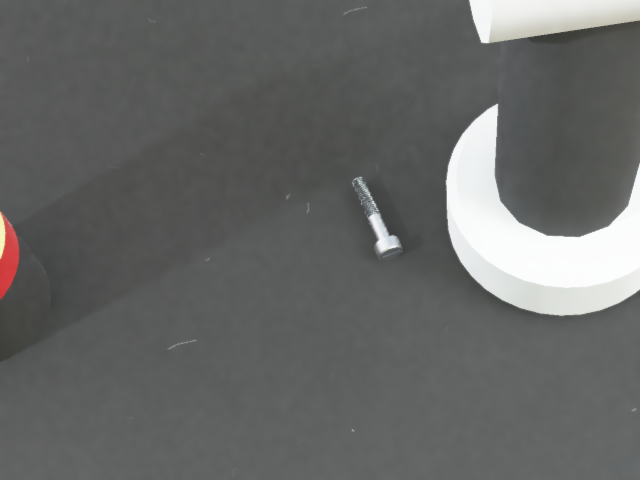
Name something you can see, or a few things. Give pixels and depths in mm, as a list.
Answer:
- bolt [385, 241]: 465 mm

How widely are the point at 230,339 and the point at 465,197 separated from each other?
0.384ft

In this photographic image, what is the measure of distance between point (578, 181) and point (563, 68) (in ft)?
0.219

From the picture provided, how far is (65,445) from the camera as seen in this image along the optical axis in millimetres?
450

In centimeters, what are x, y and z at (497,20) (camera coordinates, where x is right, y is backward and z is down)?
(4.8, -29.4, -6.0)

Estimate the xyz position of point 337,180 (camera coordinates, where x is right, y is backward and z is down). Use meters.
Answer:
(0.008, -0.495, -0.027)

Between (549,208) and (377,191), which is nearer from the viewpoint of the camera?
(549,208)

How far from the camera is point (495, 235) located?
0.434 meters

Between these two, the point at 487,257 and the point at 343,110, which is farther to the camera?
the point at 343,110

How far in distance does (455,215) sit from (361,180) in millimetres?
58

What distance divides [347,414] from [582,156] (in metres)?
0.144

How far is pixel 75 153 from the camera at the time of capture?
0.520 metres

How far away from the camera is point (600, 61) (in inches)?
12.97

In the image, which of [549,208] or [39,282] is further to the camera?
[39,282]

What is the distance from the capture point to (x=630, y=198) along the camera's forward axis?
1.425 ft

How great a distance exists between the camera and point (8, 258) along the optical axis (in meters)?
0.438

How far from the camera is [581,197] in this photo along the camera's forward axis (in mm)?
402

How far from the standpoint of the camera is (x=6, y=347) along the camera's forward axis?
465mm
